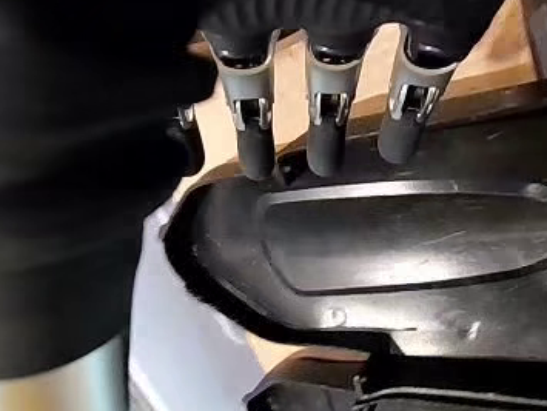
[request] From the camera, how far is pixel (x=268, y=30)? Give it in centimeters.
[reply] 8.6 centimeters
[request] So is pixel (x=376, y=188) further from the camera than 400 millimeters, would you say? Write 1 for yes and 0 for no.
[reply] 0
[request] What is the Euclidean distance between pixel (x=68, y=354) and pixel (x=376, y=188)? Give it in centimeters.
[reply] 21.9 centimeters
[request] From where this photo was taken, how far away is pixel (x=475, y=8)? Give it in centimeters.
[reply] 7.7 centimeters
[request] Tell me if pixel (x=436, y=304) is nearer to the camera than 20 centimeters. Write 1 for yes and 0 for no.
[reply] 0
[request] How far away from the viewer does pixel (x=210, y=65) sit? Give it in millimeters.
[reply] 67 millimeters
